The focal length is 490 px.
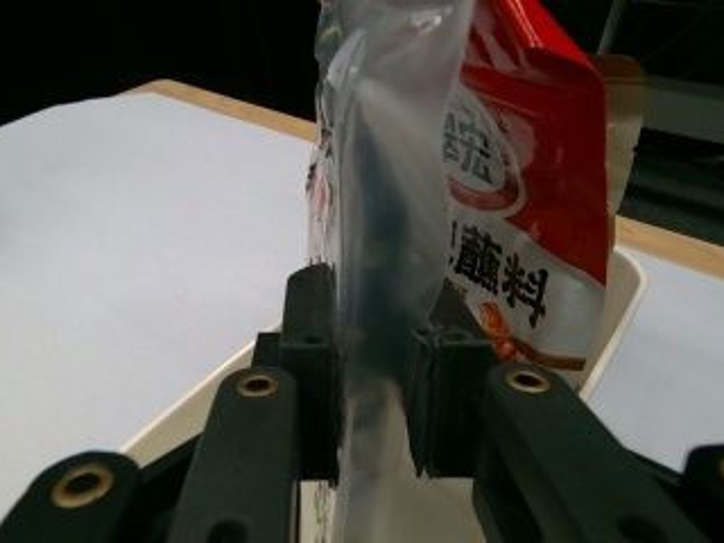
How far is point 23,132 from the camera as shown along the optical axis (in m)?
0.555

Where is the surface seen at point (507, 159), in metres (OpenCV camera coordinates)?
(0.051, -0.039, 0.178)

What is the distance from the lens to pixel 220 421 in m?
0.062

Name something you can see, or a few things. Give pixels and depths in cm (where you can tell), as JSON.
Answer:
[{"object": "clear plastic bag", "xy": [385, 170]}, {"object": "red packet", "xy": [535, 170], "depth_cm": 16.9}]

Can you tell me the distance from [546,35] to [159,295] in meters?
0.305

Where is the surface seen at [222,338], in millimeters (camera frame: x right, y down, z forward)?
(-92, 44, 319)

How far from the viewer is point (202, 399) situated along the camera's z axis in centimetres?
22.8

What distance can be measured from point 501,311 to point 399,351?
0.146 meters

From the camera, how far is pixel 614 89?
197 mm

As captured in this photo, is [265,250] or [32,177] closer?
[265,250]

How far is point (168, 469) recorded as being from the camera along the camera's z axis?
6.3cm

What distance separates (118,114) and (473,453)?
649mm

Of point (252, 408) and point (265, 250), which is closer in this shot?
point (252, 408)

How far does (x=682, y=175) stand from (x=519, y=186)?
77.57 inches

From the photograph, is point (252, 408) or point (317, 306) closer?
point (252, 408)

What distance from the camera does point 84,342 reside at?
31.3cm

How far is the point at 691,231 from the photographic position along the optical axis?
155.5 centimetres

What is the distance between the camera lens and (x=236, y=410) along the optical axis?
0.065m
